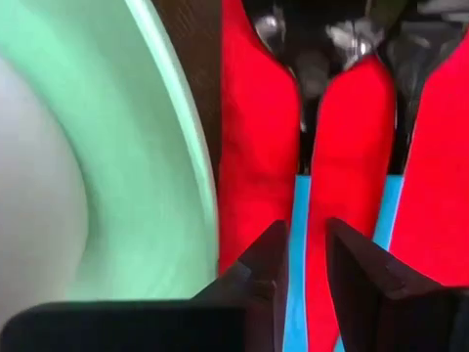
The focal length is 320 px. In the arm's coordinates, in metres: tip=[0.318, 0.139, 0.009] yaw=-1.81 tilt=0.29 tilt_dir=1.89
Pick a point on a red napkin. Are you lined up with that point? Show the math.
Red napkin: pixel (347, 186)
Spot straight below the gripper: (306, 224)
Offset right in the picture ~ 0.013 m
Offset up in the picture ~ 0.015 m
Picture right, in the arm's axes = (cos(yaw), sin(yaw)) = (cos(-1.81), sin(-1.81)) = (-0.237, -0.972)
Picture up, in the arm's axes = (-sin(yaw), cos(yaw)) = (0.972, -0.237)
Move = offset right * picture right + offset up * picture up = 0.013 * (-0.237, -0.972) + 0.015 * (0.972, -0.237) = (0.011, -0.016) m
Goal = tip + move = (0.318, 0.139) + (0.011, -0.016) = (0.329, 0.123) m
Length of the move = sqrt(0.011**2 + (-0.016)**2) = 0.019 m
Lined up (within 0.02 m)? 0.019 < 0.02, so yes
